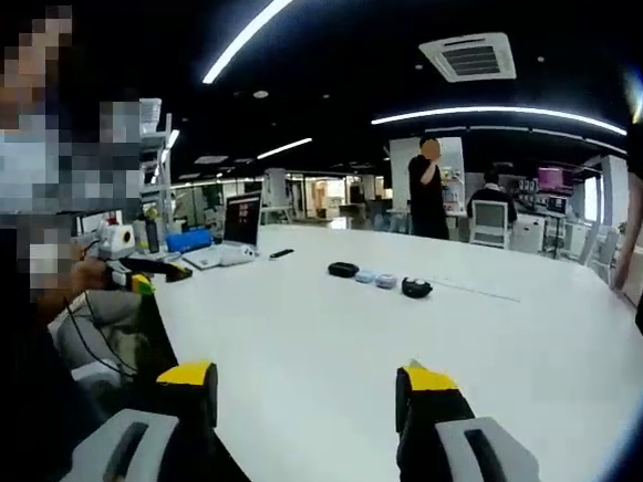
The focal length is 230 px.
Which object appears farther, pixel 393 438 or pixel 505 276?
pixel 505 276

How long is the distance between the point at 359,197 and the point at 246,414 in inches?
229.10

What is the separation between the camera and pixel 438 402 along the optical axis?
0.07 meters

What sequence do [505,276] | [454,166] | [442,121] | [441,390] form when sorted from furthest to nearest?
[442,121]
[454,166]
[505,276]
[441,390]

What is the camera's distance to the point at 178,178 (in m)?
5.25

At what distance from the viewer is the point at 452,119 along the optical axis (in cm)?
377.6

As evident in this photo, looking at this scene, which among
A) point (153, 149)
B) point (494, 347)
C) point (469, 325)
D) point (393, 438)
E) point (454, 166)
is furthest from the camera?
point (454, 166)

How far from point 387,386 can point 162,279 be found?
0.77 m

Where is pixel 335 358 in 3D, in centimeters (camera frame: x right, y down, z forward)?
(2.2, 16.7, 30.2)

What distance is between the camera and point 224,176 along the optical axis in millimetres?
5620

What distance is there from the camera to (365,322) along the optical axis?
15.60 inches

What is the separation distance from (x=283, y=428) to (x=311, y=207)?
5726mm

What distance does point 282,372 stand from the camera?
27.6 centimetres

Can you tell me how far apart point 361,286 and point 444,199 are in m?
3.50

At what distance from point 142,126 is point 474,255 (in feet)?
9.09

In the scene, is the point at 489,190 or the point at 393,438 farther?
the point at 489,190

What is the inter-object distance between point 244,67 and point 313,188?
3.76 m

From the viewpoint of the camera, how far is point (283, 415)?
0.20 metres

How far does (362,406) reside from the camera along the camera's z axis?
0.21 m

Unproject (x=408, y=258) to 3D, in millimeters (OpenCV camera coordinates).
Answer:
(310, 58, 788)

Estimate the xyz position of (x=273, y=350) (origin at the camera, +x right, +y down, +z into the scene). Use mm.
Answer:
(-72, 167, 323)

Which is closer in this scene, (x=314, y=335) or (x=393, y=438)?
(x=393, y=438)

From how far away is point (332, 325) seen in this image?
0.39 meters
